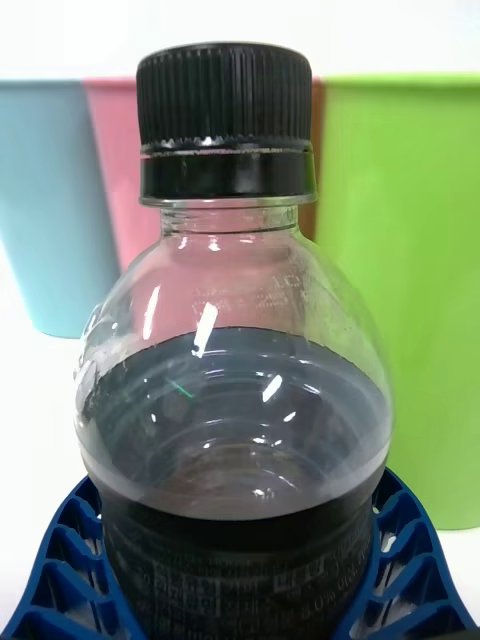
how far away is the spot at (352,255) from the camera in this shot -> Around 7 inches.
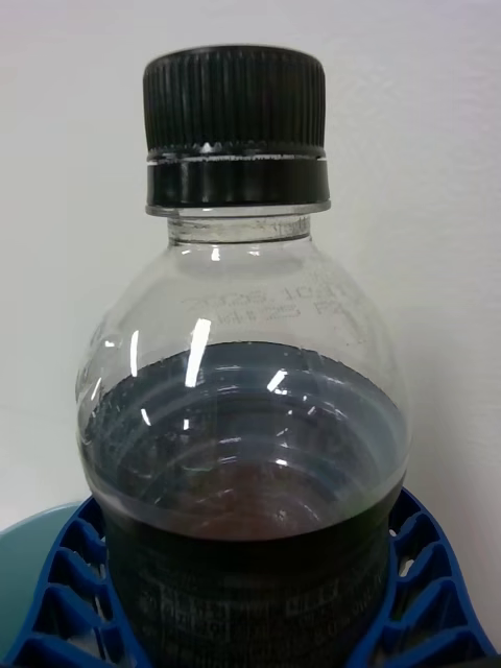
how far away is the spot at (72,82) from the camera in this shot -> Around 9 inches.
